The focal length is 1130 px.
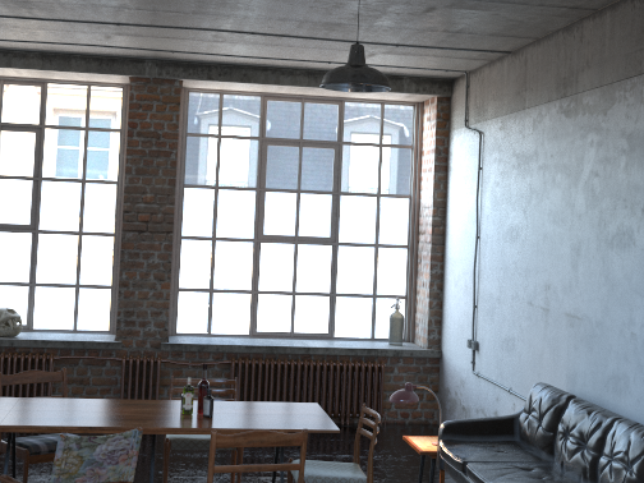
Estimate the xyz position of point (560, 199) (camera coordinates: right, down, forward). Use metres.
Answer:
(1.94, -0.34, 9.16)

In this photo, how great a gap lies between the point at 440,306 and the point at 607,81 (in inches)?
201

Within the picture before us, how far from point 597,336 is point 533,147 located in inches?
85.9

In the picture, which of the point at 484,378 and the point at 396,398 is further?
the point at 484,378

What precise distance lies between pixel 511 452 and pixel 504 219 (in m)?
2.98

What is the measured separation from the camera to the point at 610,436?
7.14 m

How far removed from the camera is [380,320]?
535 inches

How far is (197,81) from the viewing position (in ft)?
40.8

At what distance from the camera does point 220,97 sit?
13.2 meters

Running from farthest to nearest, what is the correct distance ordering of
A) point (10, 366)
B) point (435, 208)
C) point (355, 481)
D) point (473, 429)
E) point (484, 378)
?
point (435, 208), point (10, 366), point (484, 378), point (473, 429), point (355, 481)

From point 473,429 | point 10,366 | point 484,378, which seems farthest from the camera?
point 10,366

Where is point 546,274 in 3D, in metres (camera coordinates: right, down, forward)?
(1.87, 0.27, 9.45)

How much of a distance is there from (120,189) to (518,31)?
547 cm

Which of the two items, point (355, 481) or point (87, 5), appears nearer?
point (355, 481)

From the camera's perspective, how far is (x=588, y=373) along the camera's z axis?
8.46m

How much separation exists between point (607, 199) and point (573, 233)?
0.72 meters

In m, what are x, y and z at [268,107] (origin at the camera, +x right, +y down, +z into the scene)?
(-0.63, -1.58, 13.35)

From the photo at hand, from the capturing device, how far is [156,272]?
12.4 meters

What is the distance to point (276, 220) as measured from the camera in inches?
527

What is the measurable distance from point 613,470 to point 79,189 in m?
7.92

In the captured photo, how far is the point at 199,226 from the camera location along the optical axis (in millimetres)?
13267

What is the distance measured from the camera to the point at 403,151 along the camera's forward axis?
1359 centimetres

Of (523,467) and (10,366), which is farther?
(10,366)
